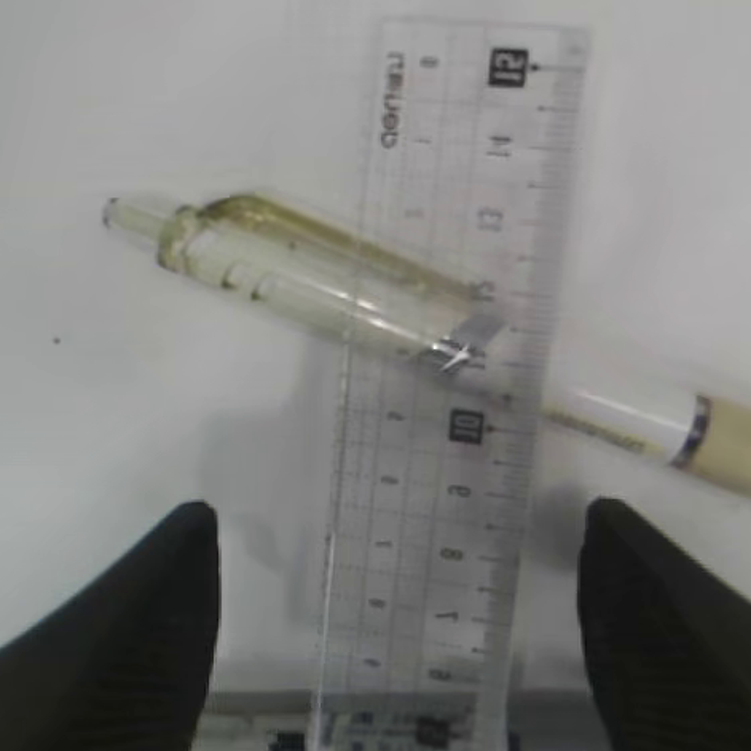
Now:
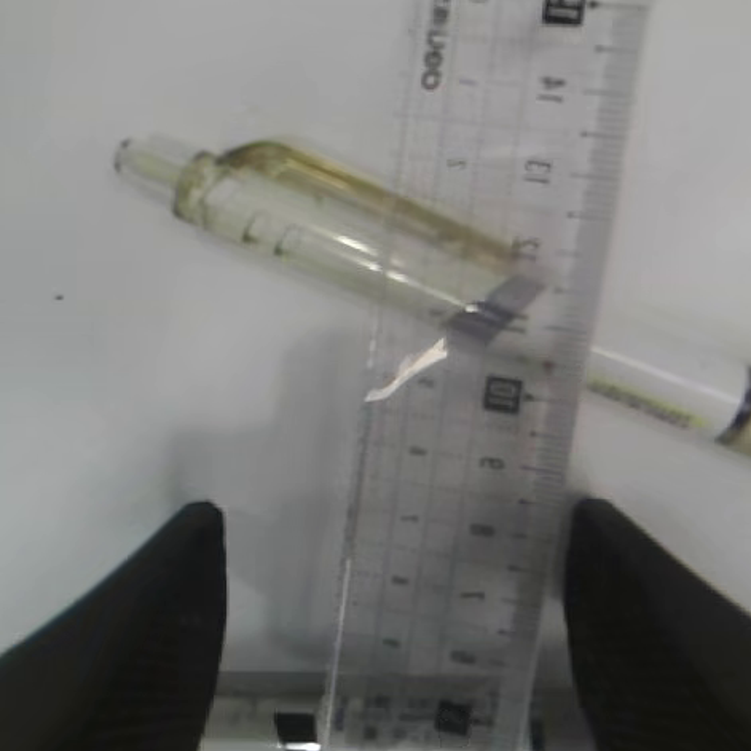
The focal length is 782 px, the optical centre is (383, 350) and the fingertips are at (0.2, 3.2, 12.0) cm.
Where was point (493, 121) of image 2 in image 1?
[446, 175]
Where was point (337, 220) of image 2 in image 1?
[308, 266]
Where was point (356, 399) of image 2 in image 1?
[331, 432]
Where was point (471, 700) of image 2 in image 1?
[449, 716]
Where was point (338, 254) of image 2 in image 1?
[311, 297]
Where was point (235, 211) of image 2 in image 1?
[214, 260]
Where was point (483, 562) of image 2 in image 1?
[454, 584]
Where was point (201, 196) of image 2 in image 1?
[183, 247]
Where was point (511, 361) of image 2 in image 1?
[473, 395]
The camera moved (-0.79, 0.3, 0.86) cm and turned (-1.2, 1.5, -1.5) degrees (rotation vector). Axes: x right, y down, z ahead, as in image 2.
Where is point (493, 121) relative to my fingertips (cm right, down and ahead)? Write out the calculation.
In image 1: (446, 175)
Lens distortion: small
With the camera's turn undone = (446, 175) rotated by (1.2, -1.5, 1.5) degrees = (430, 160)
Parallax in x = 430 − 493 = -63 px
Pixels from centre = 430 − 383 = 47 px
Depth = (focal length × move right − pixels from centre × move ahead) / parallax = (782 × (-0.79) − 47 × 0.86) / (-63) = (-617.78 − 40.42) / (-63) = -658.2 / (-63) = 10.4 cm
Right of the camera = (x − centre x) × depth / focal length = (493 − 383) × 10.4 / 782 = 1.5 cm
Down from the camera = (y − centre y) × depth / focal length = (121 − 350) × 10.4 / 782 = -3.0 cm
Offset = (right, down, depth) − fingertips = (1.5, -3.0, 10.4) − (0.2, 3.2, 12.0) = (1.3, -6.2, -1.6) cm
If I closed now, would that point be between the fingertips? no
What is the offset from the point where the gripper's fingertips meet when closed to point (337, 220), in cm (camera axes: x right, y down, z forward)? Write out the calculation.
In image 1: (308, 266)
Lens distortion: small
With the camera's turn undone = (308, 266) rotated by (1.2, -1.5, 1.5) degrees = (290, 247)
Parallax in x = 290 − 337 = -47 px
Pixels from centre = 290 − 383 = -93 px
Depth = (focal length × move right − pixels from centre × move ahead) / parallax = (782 × (-0.79) − (-93) × 0.86) / (-47) = (-617.78 − (-79.98)) / (-47) = -537.8 / (-47) = 11.4 cm
Right of the camera = (x − centre x) × depth / focal length = (337 − 383) × 11.4 / 782 = -0.7 cm
Down from the camera = (y − centre y) × depth / focal length = (220 − 350) × 11.4 / 782 = -1.9 cm
Offset = (right, down, depth) − fingertips = (-0.7, -1.9, 11.4) − (0.2, 3.2, 12.0) = (-0.9, -5.1, -0.6) cm
If I closed now, would that point be between the fingertips? no
